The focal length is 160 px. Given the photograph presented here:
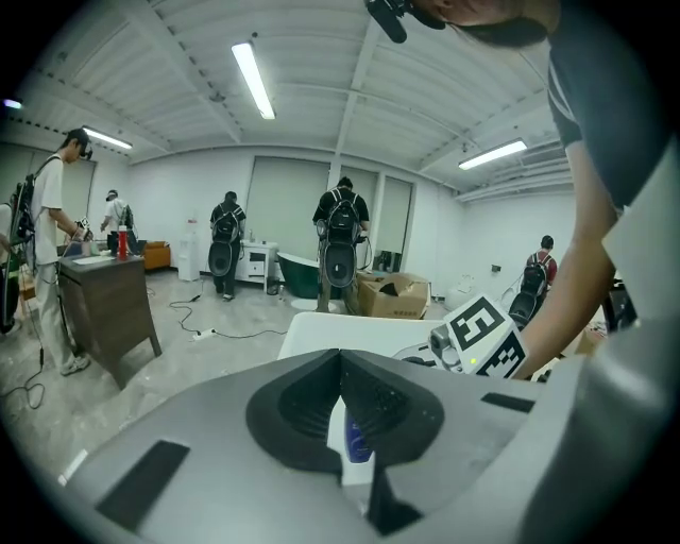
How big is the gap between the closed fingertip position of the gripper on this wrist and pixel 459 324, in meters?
0.143

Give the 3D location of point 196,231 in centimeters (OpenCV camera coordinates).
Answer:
(-289.8, -82.1, 252.8)

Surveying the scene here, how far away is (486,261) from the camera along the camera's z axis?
3053mm

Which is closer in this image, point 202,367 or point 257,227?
point 202,367

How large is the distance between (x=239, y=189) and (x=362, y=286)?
10.442ft

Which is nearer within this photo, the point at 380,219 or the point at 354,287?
the point at 354,287

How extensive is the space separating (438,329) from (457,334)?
1.21 inches

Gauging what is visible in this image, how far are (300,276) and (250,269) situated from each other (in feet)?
3.261

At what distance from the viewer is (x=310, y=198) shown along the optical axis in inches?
126.43

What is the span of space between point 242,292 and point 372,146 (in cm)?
374.6

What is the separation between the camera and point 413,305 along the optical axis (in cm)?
208.1

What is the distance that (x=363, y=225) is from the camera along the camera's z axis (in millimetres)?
1774

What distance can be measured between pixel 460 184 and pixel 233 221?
500.2 centimetres

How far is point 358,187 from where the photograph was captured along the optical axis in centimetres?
335.2

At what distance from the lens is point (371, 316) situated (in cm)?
206.3

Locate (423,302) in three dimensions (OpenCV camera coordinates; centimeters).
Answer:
(115.5, 42.5, 208.4)

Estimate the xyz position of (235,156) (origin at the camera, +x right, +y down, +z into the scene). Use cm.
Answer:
(-228.5, -250.7, 267.2)

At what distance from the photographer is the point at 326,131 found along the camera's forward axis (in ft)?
7.937

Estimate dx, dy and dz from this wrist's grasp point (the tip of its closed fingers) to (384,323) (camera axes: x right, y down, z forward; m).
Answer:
(0.236, 0.238, 0.756)

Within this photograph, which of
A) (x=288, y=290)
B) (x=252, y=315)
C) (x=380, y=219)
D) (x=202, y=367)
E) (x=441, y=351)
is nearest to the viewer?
(x=441, y=351)

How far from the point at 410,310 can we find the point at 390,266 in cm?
193.2

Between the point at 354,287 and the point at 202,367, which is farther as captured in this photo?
the point at 354,287

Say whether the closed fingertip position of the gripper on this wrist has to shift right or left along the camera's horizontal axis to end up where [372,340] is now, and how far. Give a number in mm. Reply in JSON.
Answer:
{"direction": "right", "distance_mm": 158}

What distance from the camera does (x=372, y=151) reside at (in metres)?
2.859

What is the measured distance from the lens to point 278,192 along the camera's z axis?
3085mm

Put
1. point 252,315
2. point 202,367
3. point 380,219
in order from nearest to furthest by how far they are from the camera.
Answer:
point 202,367 < point 252,315 < point 380,219

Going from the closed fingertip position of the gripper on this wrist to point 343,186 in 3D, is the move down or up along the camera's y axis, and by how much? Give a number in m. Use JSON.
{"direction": "up", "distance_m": 1.038}
